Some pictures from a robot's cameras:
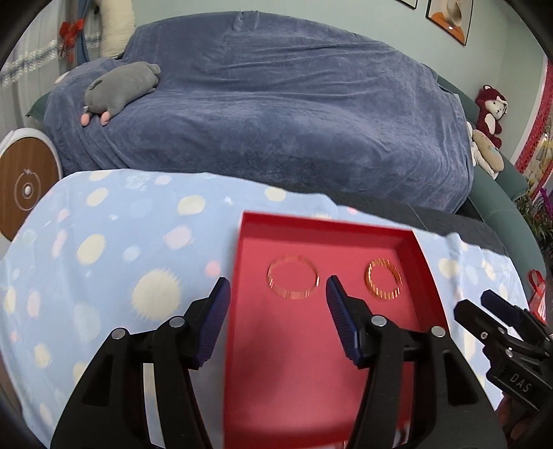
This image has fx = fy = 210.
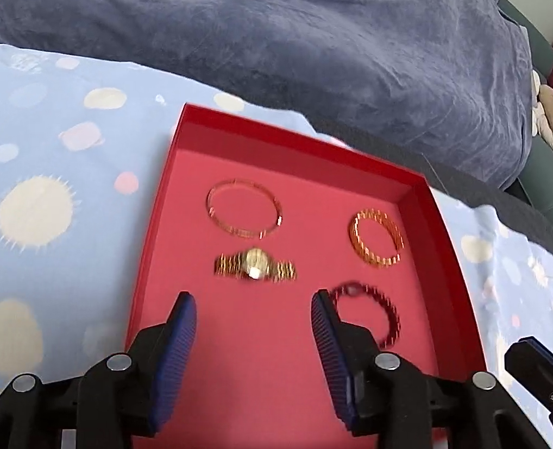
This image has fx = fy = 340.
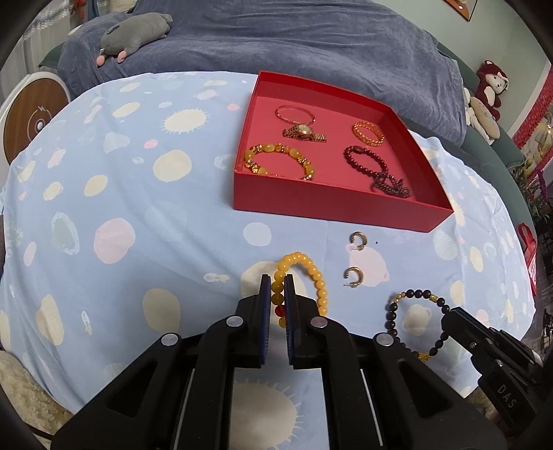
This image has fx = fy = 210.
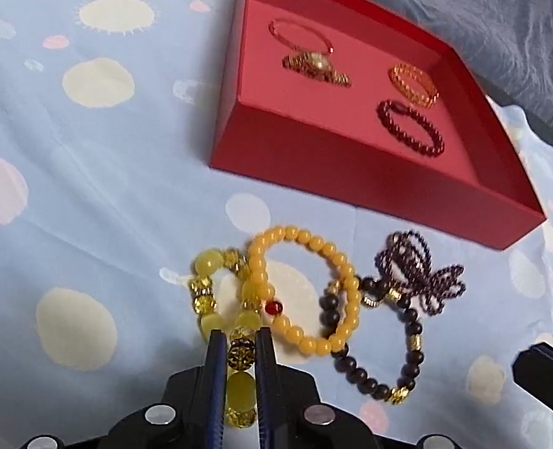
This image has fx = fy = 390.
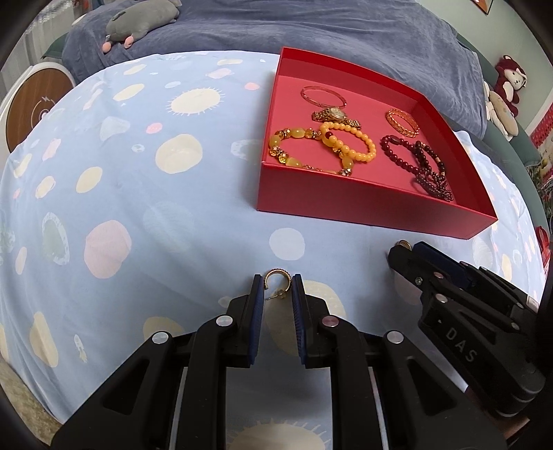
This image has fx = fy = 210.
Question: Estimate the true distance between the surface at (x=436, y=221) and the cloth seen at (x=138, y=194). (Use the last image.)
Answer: The distance is about 24.6 cm.

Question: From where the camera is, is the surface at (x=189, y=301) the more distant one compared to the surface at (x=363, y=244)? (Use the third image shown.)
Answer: no

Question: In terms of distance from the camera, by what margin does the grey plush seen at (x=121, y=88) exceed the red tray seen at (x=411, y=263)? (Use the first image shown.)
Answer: Around 33.8 cm, I think.

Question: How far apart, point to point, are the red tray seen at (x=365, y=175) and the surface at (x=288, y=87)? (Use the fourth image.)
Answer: I'd say 10.6 cm.

